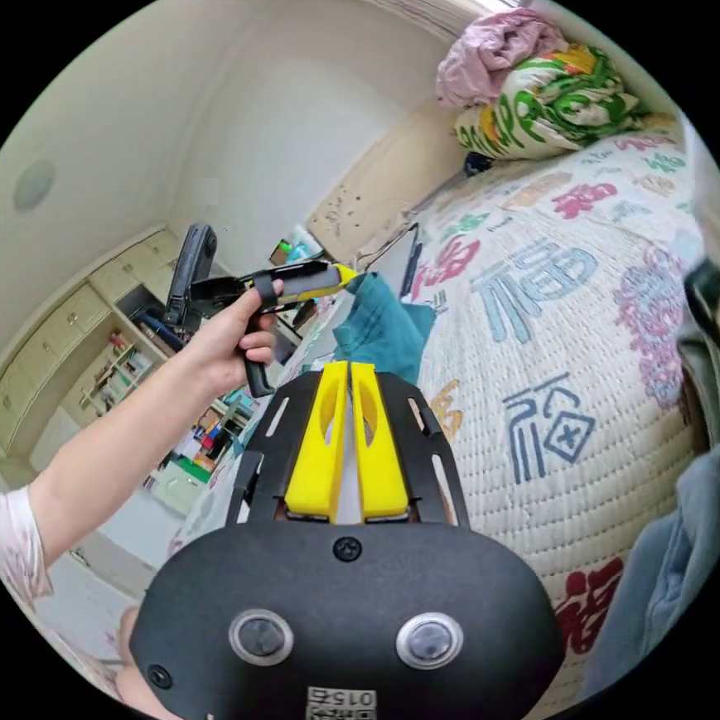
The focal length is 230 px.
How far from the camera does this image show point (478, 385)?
6.83 inches

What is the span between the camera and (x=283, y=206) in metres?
1.81

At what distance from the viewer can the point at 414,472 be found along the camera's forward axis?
66 mm

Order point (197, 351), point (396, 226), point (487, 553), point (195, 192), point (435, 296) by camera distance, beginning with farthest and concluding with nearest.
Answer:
point (195, 192) → point (396, 226) → point (435, 296) → point (197, 351) → point (487, 553)

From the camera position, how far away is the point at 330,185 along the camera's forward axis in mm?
1595

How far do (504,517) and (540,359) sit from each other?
110 millimetres

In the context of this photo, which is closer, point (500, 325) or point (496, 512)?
point (496, 512)

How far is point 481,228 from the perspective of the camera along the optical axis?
401mm

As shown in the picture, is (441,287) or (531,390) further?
(441,287)

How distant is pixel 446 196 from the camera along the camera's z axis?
1.06 m

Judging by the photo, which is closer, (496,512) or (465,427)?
(496,512)

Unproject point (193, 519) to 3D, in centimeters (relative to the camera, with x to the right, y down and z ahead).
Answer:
(-53.2, 50.8, 52.4)

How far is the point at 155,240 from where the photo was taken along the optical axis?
2.00m

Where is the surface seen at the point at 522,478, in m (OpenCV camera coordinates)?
(0.092, 0.065, 0.102)

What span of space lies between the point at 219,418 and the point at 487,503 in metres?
2.51

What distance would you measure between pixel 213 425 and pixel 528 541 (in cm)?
258.0

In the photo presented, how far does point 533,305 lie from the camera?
0.18 meters

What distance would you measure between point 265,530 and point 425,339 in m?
0.27

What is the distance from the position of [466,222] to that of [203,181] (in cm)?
275.1

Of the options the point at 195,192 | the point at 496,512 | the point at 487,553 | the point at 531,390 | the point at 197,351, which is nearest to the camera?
the point at 487,553

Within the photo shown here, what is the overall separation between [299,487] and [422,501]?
3.6 cm

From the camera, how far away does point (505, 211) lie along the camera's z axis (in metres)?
0.37

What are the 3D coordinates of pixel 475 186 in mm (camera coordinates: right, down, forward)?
(489, -721, 756)
